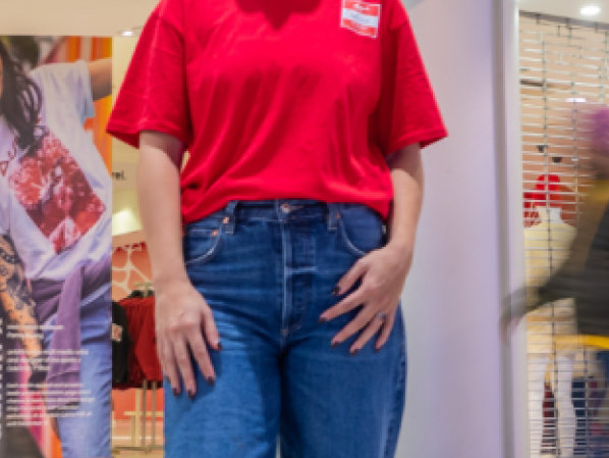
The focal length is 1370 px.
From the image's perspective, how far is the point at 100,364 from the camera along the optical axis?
7744 millimetres

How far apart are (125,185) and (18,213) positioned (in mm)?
5318

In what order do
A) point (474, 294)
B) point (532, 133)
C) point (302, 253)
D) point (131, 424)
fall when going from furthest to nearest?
1. point (131, 424)
2. point (532, 133)
3. point (474, 294)
4. point (302, 253)

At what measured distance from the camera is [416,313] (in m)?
6.04

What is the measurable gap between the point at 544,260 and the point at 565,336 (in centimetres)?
49

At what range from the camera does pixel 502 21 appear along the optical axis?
6.18m

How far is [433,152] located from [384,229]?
4.19 meters

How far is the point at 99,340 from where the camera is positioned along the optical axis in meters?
7.76

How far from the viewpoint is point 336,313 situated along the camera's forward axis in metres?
1.75

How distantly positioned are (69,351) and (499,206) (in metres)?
2.75

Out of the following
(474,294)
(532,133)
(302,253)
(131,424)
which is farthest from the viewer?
(131,424)

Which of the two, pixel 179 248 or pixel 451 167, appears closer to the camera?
pixel 179 248

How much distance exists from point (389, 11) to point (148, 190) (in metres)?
0.43

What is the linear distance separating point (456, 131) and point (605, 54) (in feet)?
6.41

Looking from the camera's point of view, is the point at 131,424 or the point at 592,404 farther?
the point at 131,424

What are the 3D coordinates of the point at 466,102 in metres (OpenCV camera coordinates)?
(0.72, -0.56, 6.08)

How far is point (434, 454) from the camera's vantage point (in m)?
6.00

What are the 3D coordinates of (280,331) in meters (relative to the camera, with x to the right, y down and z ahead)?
(-0.03, 0.13, 1.76)

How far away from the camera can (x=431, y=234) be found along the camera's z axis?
6.04 m

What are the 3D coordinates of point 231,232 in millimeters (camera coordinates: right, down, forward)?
(-93, 4, 1756)

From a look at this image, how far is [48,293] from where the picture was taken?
7.66 metres

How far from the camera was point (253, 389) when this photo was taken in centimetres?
174
